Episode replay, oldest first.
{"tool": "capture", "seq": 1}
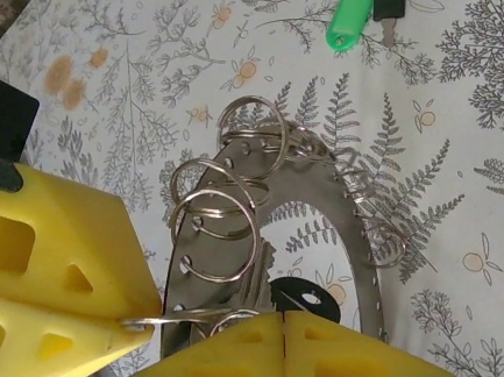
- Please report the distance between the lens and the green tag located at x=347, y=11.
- 25.8 centimeters
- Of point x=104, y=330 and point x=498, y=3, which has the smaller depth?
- Point x=104, y=330
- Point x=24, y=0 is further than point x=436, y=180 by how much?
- 35.9 centimeters
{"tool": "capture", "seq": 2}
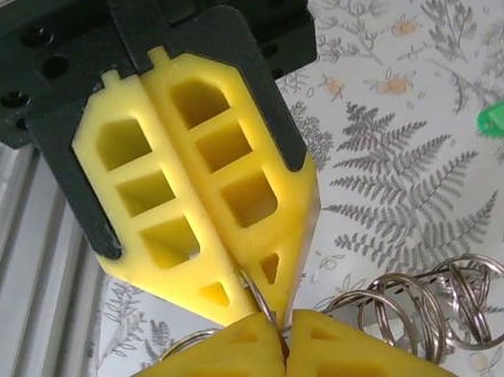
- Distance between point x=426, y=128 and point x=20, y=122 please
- 24.2 centimeters
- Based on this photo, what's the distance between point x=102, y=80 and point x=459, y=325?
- 20.4 centimeters
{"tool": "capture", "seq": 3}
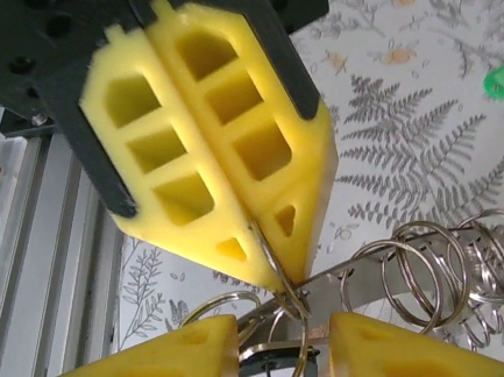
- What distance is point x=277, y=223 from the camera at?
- 9.6 centimeters
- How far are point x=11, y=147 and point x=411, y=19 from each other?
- 31.2 centimeters
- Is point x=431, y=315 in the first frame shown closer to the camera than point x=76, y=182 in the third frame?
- Yes
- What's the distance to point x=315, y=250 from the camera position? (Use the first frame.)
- 23.9 centimeters
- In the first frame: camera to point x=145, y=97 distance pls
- 34.8 centimeters
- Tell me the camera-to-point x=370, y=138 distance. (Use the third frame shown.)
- 28.2 centimeters
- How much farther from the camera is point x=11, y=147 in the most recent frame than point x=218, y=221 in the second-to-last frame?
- 24.9 centimeters
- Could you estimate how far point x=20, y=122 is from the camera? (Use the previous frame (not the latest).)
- 12.7 centimeters
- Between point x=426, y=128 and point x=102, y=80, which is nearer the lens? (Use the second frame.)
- Point x=102, y=80
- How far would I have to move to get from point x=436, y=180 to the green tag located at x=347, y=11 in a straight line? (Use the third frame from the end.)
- 11.5 centimeters
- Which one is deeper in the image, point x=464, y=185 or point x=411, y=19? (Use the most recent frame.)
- Point x=411, y=19
